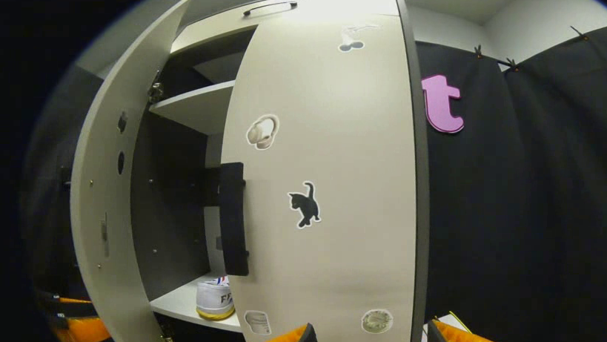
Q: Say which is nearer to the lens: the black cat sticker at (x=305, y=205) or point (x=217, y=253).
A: black cat sticker at (x=305, y=205)
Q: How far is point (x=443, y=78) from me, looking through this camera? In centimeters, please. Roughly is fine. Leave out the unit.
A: 83
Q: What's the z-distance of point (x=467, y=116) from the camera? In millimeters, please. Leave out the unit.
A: 768
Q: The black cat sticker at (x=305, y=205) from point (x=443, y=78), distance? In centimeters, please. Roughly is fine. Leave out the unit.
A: 96
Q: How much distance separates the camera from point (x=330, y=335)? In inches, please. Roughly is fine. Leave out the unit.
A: 10
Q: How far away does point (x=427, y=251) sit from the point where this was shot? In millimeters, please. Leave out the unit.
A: 242
